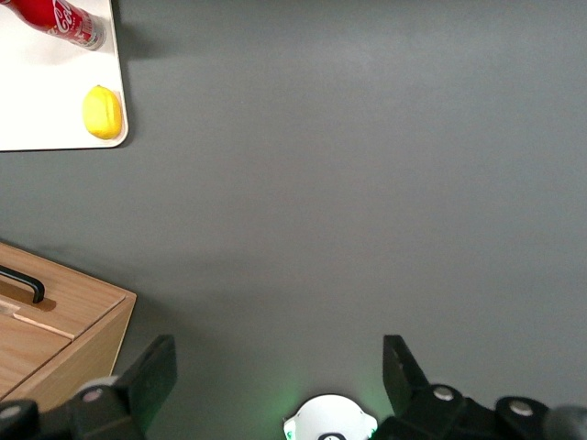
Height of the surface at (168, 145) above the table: 0.0 cm
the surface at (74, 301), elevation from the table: 8.4 cm
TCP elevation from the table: 47.4 cm
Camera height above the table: 61.2 cm
